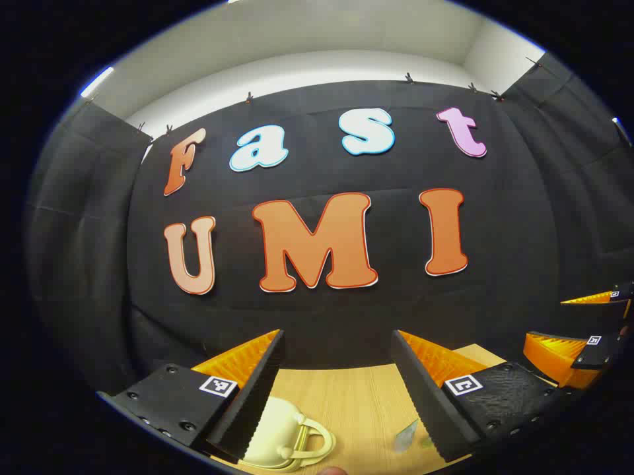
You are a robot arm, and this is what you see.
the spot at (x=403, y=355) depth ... 10.5 centimeters.
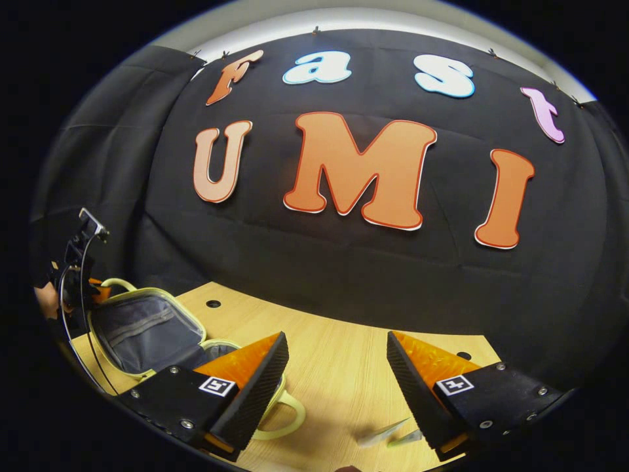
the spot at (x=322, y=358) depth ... 45.3 centimeters.
